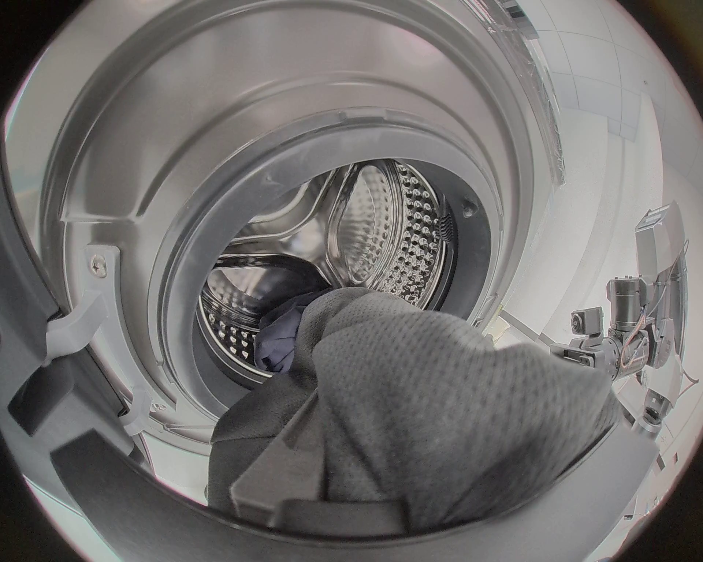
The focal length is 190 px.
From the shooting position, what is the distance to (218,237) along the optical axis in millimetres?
61

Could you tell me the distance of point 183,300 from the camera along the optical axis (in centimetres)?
6.5

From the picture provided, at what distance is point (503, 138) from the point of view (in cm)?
10.4

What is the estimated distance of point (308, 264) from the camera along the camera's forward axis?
0.399m

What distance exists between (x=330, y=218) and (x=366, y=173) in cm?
13.3

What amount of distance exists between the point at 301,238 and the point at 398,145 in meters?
0.311

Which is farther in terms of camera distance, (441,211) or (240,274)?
(240,274)

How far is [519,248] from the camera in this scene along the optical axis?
203 millimetres

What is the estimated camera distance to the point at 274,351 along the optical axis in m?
0.317

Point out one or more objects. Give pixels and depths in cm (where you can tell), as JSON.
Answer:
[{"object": "blue garment", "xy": [281, 337], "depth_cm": 32.2}, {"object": "drum", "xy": [373, 227]}]

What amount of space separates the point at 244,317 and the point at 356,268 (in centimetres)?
29.9

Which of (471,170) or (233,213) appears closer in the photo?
(233,213)

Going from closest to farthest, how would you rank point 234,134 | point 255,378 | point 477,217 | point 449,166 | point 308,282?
1. point 234,134
2. point 449,166
3. point 477,217
4. point 255,378
5. point 308,282

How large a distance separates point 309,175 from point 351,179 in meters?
0.339

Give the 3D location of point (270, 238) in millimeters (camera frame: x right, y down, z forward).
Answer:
(-153, -79, 334)

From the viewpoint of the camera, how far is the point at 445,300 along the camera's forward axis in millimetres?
262

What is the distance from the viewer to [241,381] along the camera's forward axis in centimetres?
17.4

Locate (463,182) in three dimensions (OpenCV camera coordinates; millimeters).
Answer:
(73, -64, 105)
